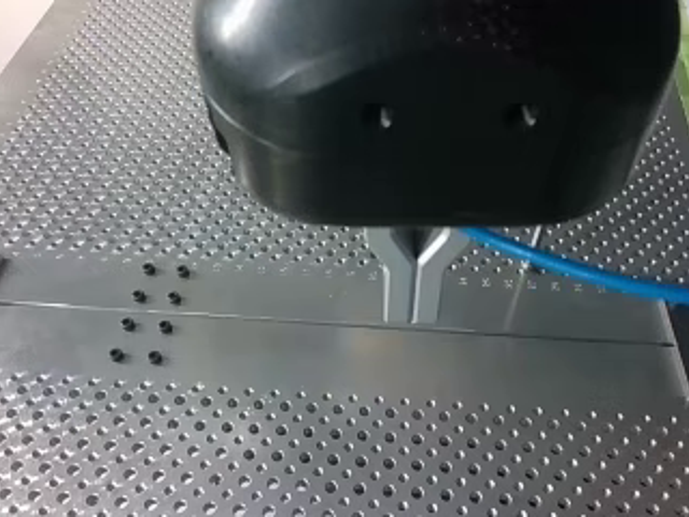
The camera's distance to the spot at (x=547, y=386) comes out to 50.1 cm.
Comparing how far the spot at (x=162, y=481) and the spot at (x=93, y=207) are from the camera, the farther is the spot at (x=93, y=207).
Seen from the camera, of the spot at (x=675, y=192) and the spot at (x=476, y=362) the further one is the spot at (x=675, y=192).
